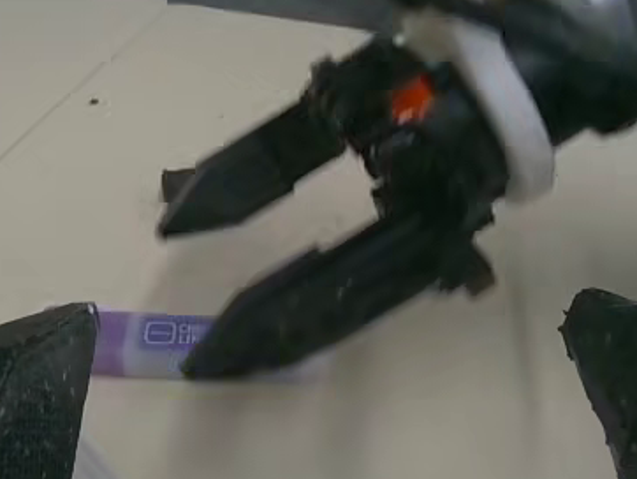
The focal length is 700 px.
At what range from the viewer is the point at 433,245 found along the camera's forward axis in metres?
0.186

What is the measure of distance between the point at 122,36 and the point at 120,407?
338 millimetres

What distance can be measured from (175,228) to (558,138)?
0.129 metres

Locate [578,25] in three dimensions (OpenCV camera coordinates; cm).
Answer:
(6.7, -5.5, 18.3)

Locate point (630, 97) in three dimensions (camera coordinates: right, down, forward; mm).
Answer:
(81, -37, 185)

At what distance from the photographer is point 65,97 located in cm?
42.6

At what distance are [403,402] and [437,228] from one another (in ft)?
0.311

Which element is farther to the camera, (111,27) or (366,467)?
(111,27)

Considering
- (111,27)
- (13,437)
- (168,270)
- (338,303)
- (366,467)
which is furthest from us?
(111,27)

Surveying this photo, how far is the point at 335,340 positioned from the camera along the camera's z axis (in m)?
0.181

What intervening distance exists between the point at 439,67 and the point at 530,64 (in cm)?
2.4

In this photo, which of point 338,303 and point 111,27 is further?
point 111,27

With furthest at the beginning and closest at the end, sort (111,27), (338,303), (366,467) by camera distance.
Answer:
(111,27) > (366,467) > (338,303)

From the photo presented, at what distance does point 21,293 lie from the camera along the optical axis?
0.289m

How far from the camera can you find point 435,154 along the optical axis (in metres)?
0.176

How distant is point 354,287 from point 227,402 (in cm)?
9.7

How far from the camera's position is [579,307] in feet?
0.334

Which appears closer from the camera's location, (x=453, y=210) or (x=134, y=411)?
(x=453, y=210)

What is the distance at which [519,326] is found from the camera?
0.291 meters

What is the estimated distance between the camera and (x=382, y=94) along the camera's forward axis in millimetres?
187

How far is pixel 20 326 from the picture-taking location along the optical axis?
8.6 centimetres

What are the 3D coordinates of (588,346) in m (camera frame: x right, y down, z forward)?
(0.038, 0.015, 0.099)
